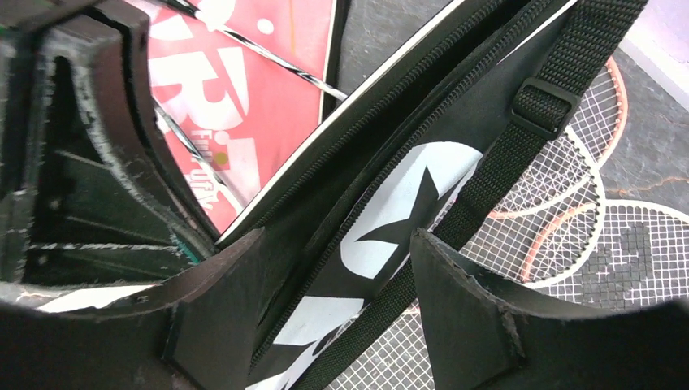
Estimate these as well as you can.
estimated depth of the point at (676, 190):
0.38 m
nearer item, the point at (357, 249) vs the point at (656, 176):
the point at (357, 249)
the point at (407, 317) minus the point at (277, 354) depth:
0.18 m
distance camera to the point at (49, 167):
0.10 m
